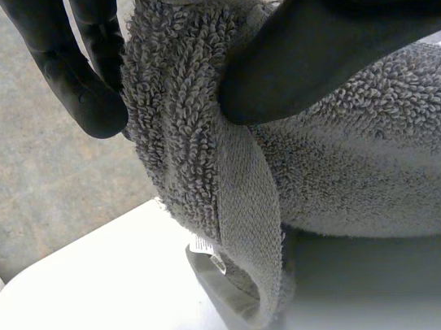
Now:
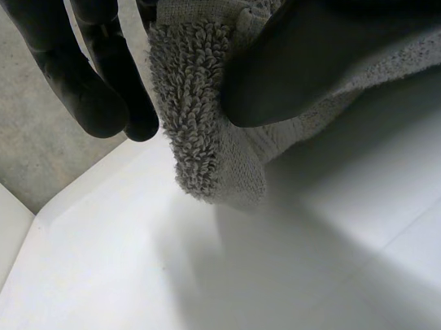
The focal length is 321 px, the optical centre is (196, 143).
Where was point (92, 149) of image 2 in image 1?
[77, 225]
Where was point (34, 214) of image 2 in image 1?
[4, 282]
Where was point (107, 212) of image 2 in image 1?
[70, 319]
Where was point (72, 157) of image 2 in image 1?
[55, 229]
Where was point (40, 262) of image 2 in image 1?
out of view
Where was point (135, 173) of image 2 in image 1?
[108, 276]
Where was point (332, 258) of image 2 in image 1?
out of view
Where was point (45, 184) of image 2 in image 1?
[23, 253]
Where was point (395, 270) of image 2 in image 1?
out of view
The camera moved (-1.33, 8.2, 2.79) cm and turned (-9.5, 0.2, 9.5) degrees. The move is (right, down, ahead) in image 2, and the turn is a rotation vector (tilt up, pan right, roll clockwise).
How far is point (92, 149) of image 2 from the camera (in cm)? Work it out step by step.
Match in image 1: (77, 225)
Lens distortion: small
Corrected for the turn = (77, 225) rotated by (9.5, -0.2, -9.5) degrees = (90, 188)
Shift in y = 188 - 149 = 39 px
Pixels from centre = 188 - 143 = 45 px
Depth = (focal length * move down - pixels from centre * move ahead) / shift = (321 * 8.2 - 45 * 2.79) / 39 = (2632.2 - 125.55) / 39 = 2506.65 / 39 = 64.3 cm
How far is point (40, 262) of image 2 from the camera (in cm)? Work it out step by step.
Match in image 1: out of view, so can't triangulate
Estimated depth: about 38.0 cm
